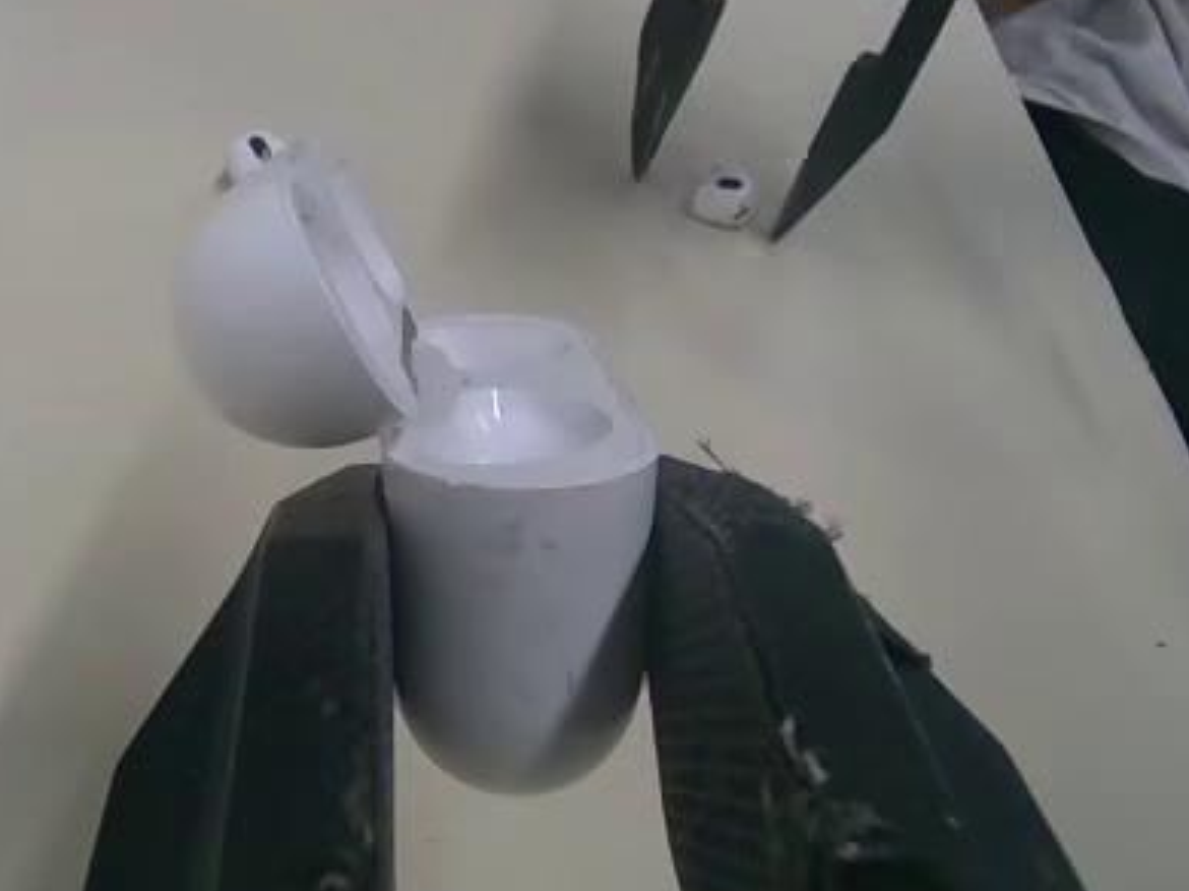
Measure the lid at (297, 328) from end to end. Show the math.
True size ≈ 2.0 cm
Endpoints: (229, 190), (354, 441)
Size in pixels = √((354 − 229)² + (441 − 190)²) = 280 px
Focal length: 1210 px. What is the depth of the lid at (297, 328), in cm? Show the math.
Depth = focal length × true size ÷ size in pixels = 1210 × 2.0 ÷ 280 = 8.6 cm
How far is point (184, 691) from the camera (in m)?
0.07
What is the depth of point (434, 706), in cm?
8.5
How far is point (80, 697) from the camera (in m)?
0.17
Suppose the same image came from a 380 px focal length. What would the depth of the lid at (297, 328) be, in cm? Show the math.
Depth = focal length × true size ÷ size in pixels = 380 × 2.0 ÷ 280 = 2.7 cm
